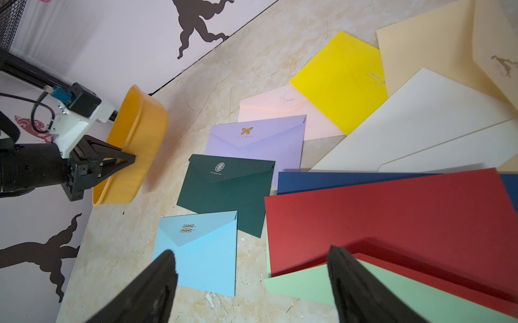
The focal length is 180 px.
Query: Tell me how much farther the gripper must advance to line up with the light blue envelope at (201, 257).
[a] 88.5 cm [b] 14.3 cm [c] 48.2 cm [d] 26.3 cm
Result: [b]
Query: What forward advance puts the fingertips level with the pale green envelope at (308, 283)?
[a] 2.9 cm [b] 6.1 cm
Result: [b]
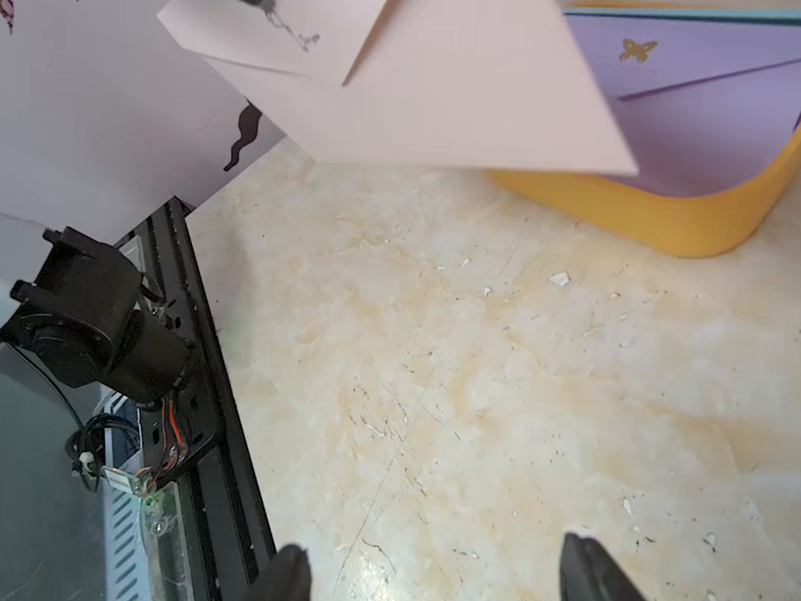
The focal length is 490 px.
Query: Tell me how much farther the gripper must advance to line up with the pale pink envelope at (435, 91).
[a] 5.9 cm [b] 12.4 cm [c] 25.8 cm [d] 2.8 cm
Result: [b]
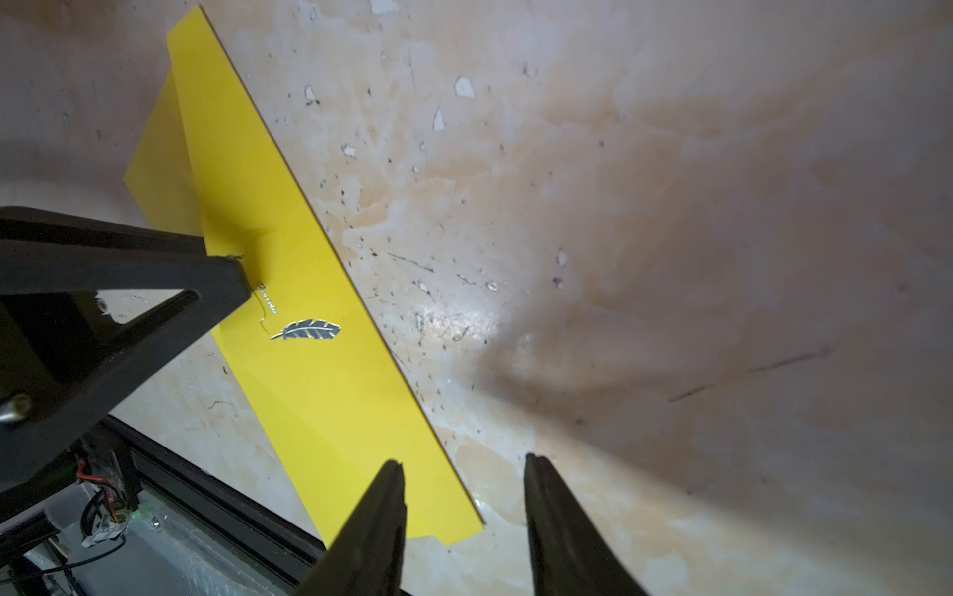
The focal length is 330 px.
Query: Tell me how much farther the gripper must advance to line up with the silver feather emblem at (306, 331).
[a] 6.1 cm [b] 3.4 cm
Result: [a]
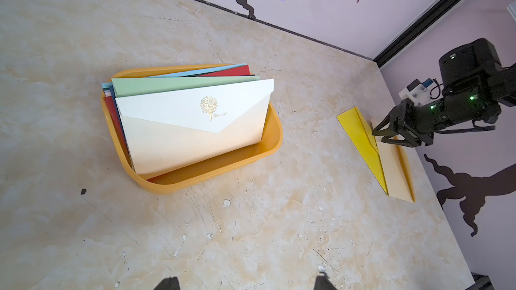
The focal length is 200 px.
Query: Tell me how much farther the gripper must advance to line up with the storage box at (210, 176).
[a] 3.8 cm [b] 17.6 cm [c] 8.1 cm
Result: [b]
